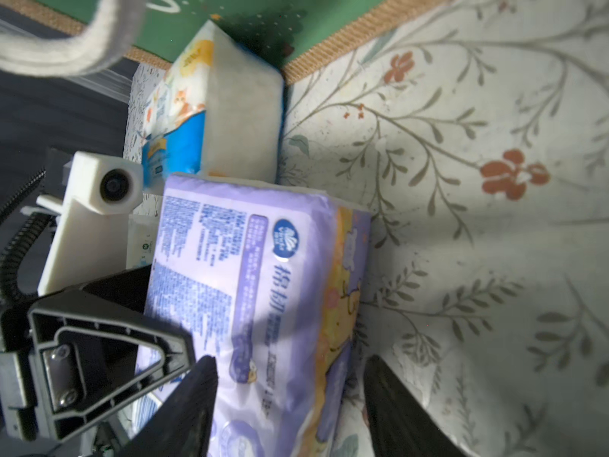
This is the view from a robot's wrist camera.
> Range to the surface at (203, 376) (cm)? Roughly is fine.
8
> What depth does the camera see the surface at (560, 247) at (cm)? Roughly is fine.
9
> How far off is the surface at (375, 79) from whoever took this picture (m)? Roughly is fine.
0.15
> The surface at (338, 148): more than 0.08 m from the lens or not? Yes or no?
yes
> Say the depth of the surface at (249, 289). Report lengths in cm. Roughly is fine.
10
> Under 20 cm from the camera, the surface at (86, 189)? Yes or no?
yes
